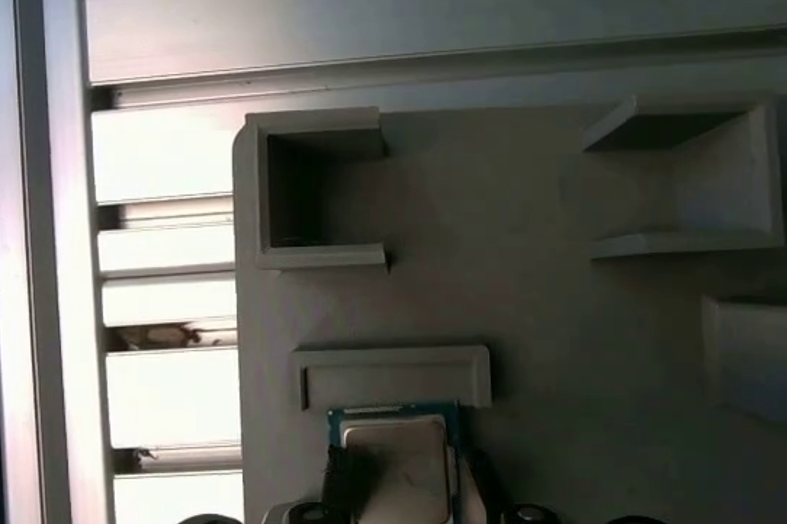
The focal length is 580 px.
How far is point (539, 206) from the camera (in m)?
0.174
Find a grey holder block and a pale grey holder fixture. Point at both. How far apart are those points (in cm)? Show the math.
Grey holder block: at (372, 376), depth ≈ 16.7 cm
Pale grey holder fixture: at (710, 145), depth ≈ 15.2 cm
Gap across the image ≈ 11.1 cm
Depth gap = 16.7 - 15.2 = 1.5 cm
Distance = sqrt(gap across the image^2 + depth gap^2) = sqrt(11.1^2 + 1.5^2) = 11.2 cm
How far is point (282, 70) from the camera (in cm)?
18.6
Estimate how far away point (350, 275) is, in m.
0.173
